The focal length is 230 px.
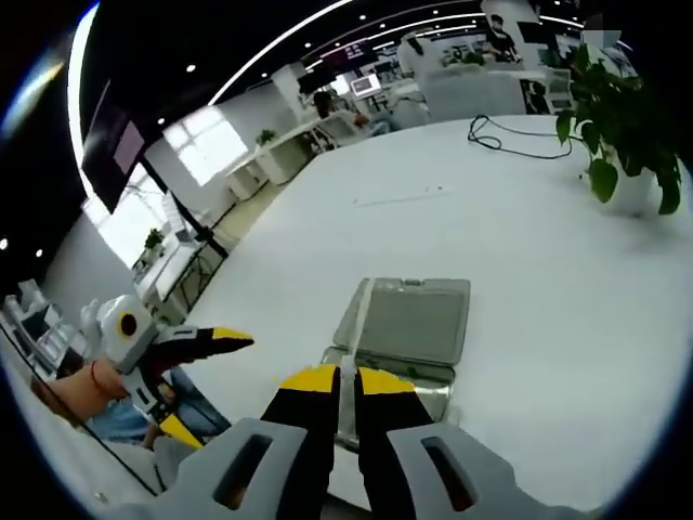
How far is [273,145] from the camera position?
11.006ft

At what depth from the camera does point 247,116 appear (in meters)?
4.578

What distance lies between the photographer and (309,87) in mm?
2851

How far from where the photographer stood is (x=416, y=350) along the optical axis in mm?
240

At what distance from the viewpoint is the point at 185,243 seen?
0.806 metres

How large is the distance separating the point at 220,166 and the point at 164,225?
186.7cm

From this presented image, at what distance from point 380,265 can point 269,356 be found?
0.260m

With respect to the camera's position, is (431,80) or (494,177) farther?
(431,80)

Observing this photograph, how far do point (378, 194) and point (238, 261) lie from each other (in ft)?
1.616

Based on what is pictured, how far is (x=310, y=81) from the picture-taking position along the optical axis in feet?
9.069

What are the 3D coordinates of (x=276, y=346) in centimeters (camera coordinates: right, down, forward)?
(-12.7, 14.5, 38.2)

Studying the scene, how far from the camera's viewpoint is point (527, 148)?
1.411ft

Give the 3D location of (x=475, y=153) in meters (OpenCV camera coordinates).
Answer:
(0.364, -0.317, 0.518)

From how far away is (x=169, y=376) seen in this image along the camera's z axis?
0.788 meters

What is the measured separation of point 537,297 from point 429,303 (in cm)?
15.8

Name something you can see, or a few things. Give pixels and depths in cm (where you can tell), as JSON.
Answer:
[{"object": "box", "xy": [409, 324], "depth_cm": 27.3}, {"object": "divider", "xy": [364, 306]}]

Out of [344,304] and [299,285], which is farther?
[299,285]

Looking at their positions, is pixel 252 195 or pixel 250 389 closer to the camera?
pixel 250 389
